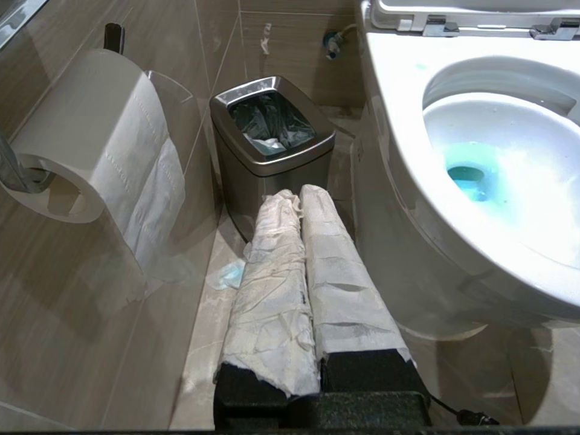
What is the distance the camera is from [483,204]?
2.292ft

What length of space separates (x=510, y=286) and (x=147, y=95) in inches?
14.91

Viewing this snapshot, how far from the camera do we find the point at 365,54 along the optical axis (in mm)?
654

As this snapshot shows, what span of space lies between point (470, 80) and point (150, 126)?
0.551 metres

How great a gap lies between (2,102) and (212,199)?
2.012 feet

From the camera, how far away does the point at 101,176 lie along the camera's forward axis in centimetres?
22.6

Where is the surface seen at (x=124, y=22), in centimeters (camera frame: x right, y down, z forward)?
(-17.7, -20.8, 40.7)

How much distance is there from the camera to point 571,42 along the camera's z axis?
64.5 cm

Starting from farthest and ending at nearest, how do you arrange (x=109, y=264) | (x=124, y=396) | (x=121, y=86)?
1. (x=124, y=396)
2. (x=109, y=264)
3. (x=121, y=86)

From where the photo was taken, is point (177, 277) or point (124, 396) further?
point (177, 277)

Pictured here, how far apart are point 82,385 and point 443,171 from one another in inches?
18.48

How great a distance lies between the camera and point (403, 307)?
75.4 centimetres

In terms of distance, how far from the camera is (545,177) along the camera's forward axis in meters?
0.663

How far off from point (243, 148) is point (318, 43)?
53.7cm

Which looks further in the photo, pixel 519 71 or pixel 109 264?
pixel 519 71

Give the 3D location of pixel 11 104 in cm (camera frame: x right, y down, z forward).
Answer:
(-19.9, -8.1, 26.6)

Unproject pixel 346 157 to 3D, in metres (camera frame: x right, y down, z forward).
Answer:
(0.149, -0.161, 1.069)

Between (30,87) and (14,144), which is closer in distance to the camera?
(14,144)

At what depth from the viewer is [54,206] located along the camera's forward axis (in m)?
0.240

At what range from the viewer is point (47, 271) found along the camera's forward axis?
0.320 meters

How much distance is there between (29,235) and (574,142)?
743 millimetres

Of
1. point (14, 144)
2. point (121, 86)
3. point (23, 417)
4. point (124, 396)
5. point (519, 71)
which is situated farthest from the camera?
point (519, 71)

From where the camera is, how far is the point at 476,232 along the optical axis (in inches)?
16.87
